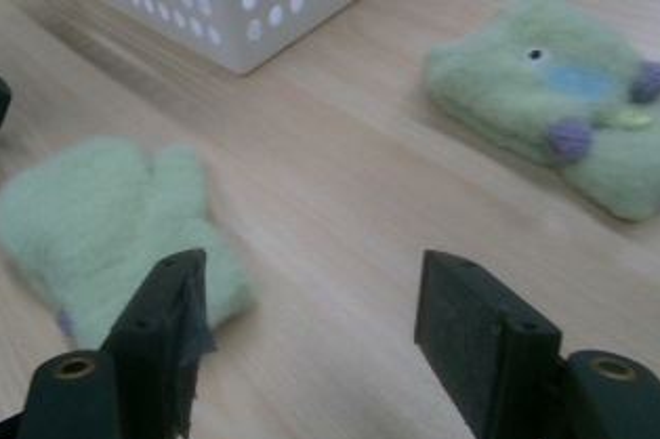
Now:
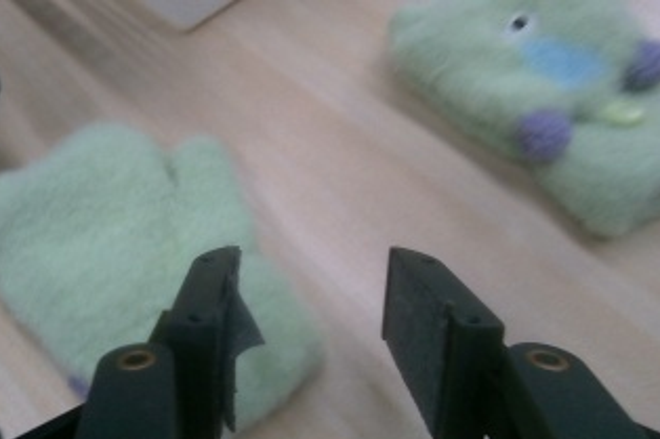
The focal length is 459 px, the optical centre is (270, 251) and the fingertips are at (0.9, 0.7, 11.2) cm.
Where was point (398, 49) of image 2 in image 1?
[436, 78]
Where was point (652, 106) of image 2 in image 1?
[657, 113]
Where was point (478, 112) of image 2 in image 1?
[510, 124]
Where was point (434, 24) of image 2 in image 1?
[465, 57]
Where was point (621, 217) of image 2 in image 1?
[644, 201]
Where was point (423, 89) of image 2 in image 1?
[459, 110]
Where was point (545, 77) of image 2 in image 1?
[565, 93]
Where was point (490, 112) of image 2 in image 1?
[521, 123]
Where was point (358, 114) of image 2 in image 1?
[402, 134]
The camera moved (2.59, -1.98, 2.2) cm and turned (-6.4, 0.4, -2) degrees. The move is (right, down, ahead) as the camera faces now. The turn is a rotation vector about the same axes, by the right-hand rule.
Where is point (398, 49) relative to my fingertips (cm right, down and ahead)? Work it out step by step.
Match in image 1: (436, 78)
Lens distortion: small
Corrected for the turn = (436, 78) rotated by (6.4, -0.4, 2) degrees = (448, 23)
Parallax in x = 448 − 398 = 50 px
Pixels from centre = 448 − 270 = 178 px
Depth = (focal length × move right − pixels from centre × move ahead) ÷ parallax = (459 × 2.59 − 178 × 2.2) ÷ 50 = (1188.81 − 391.6) ÷ 50 = 797.21 ÷ 50 = 15.9 cm
Right of the camera = (x − centre x) × depth ÷ focal length = (398 − 270) × 15.9 ÷ 459 = 4.4 cm
Down from the camera = (y − centre y) × depth ÷ focal length = (49 − 251) × 15.9 ÷ 459 = -7.0 cm
Offset = (right, down, depth) − fingertips = (4.4, -7.0, 15.9) − (0.9, 0.7, 11.2) = (3.5, -7.7, 4.7) cm
Would the fingertips close on that exact spot? no
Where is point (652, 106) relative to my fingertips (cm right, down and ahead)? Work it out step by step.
Match in image 1: (657, 113)
Lens distortion: small
Corrected for the turn = (657, 113) rotated by (6.4, -0.4, 2) degrees = (672, 70)
Parallax in y = 70 − 106 = -36 px
Pixels from centre = 70 − 251 = -181 px
Depth = (focal length × move down − pixels from centre × move ahead) ÷ parallax = (459 × (-1.98) − (-181) × 2.2) ÷ (-36) = (-908.82 − (-398.2)) ÷ (-36) = -510.62 ÷ (-36) = 14.2 cm
Right of the camera ≈ 12.0 cm
Down from the camera ≈ -4.6 cm
Offset = (right, down, depth) − fingertips = (12.0, -4.6, 14.2) − (0.9, 0.7, 11.2) = (11.1, -5.3, 3.0) cm
Would the fingertips close on that exact spot? no
